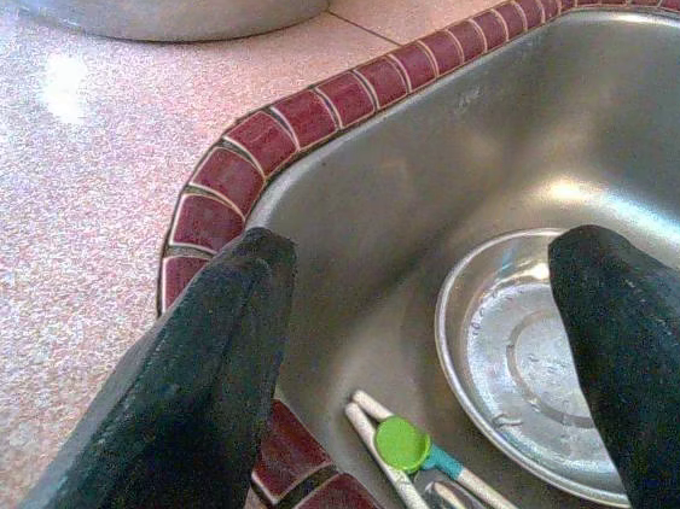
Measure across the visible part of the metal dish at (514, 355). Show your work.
True size ≈ 12.9 cm
Endpoints: (487, 243), (546, 480)
Size in the image = sqrt((546 - 487)^2 + (480 - 243)^2) = 244 px
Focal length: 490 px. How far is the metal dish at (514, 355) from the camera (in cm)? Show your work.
Depth = focal length * true size / size in the image = 490 * 12.9 / 244 = 25.9 cm
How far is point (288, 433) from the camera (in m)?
0.09
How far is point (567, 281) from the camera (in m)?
0.09
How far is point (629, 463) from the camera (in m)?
0.07
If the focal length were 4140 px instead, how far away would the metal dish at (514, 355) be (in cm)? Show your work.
Depth = focal length * true size / size in the image = 4140 * 12.9 / 244 = 218.9 cm
